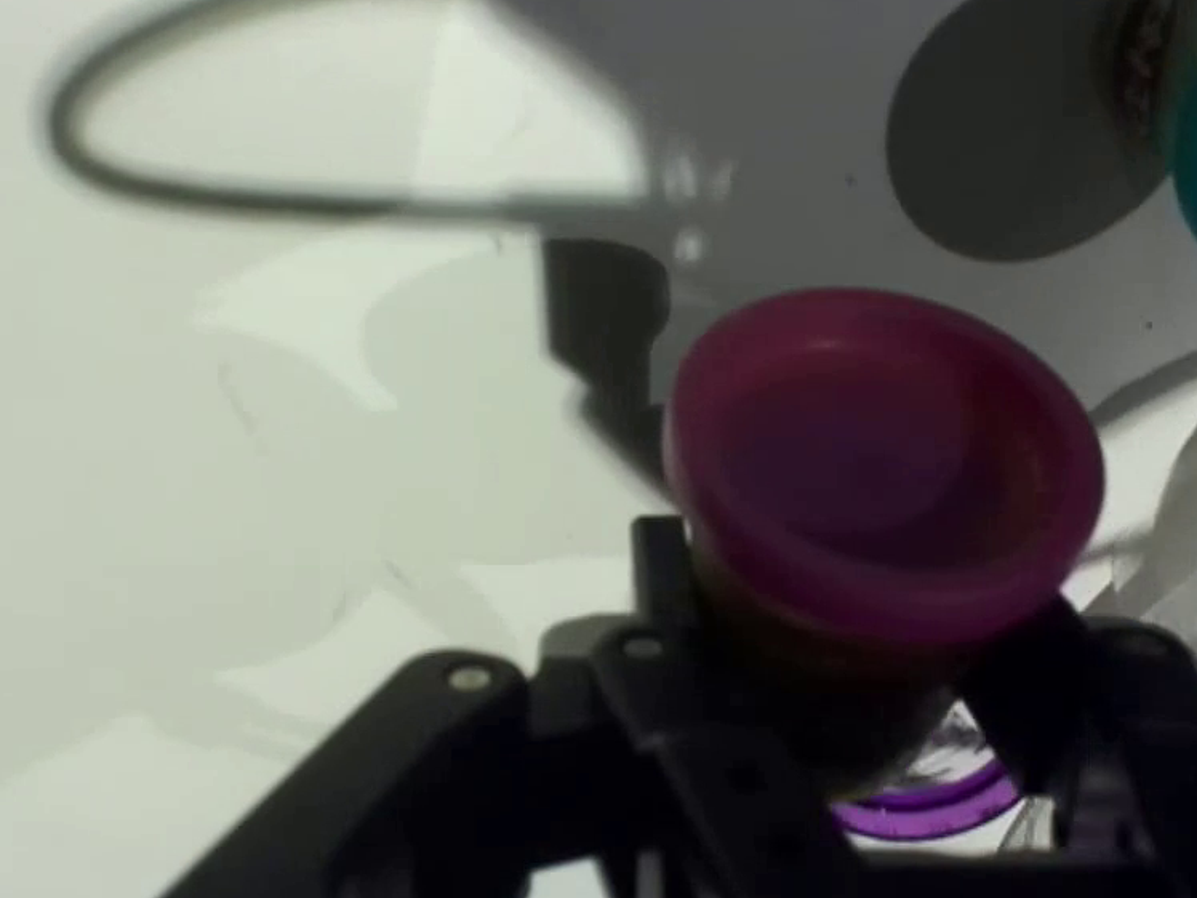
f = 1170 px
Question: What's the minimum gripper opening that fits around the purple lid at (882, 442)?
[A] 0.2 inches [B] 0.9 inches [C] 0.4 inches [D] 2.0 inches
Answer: [D] 2.0 inches

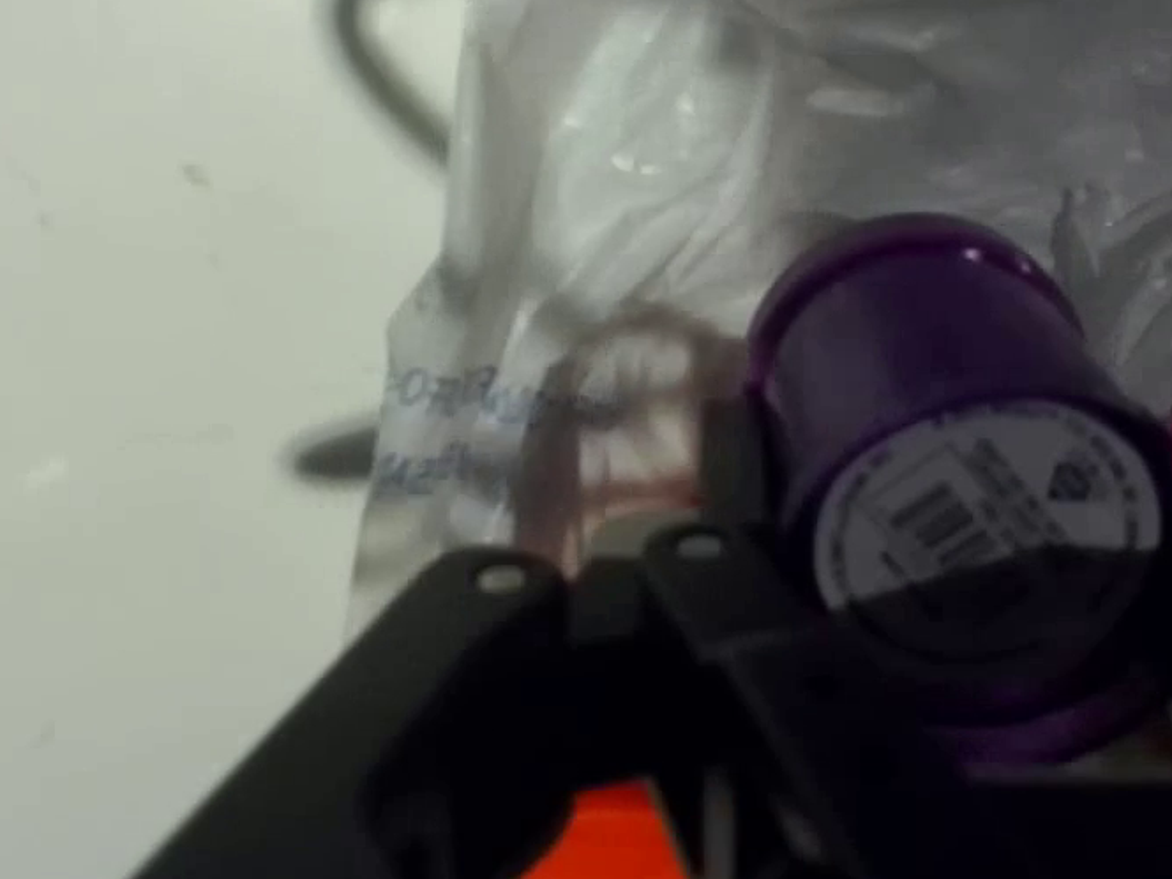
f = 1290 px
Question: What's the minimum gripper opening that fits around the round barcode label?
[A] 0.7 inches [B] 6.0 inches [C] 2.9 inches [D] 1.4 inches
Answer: [D] 1.4 inches

